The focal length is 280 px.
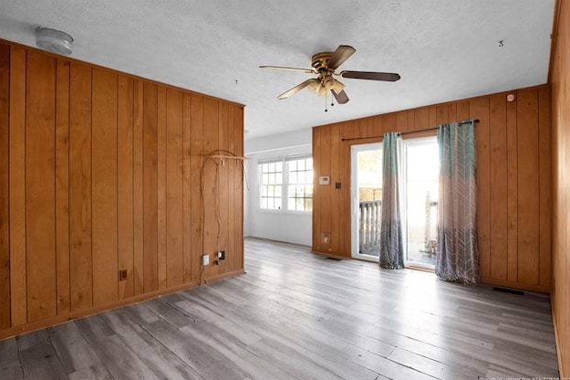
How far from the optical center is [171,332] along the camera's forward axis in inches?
97.8

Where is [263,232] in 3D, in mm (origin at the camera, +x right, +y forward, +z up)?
(-572, 7296, -1115)

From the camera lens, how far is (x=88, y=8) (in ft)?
6.56

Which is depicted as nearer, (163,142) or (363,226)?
(163,142)

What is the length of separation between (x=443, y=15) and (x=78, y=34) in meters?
2.90

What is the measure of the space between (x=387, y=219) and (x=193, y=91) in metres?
3.50

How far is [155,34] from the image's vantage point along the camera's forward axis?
231 centimetres

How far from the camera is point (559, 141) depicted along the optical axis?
2208 mm

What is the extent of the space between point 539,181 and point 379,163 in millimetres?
2147

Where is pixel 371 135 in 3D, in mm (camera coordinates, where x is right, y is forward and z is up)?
(1522, 4860, 951)

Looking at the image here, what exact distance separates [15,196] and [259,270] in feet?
9.73

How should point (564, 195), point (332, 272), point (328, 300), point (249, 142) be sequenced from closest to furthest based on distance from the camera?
point (564, 195), point (328, 300), point (332, 272), point (249, 142)

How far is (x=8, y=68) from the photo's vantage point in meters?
2.41

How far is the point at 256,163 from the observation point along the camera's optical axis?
7.50 m

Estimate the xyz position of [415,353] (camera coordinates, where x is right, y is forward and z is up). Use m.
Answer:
(1.01, 2.14, -1.25)

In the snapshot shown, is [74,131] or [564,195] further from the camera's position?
[74,131]

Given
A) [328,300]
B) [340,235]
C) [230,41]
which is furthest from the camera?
[340,235]

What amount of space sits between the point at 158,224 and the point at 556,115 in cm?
419

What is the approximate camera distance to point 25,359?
2.08 meters

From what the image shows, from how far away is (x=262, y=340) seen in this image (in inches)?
91.9

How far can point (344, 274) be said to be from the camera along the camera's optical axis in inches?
163

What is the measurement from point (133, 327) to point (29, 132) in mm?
1991
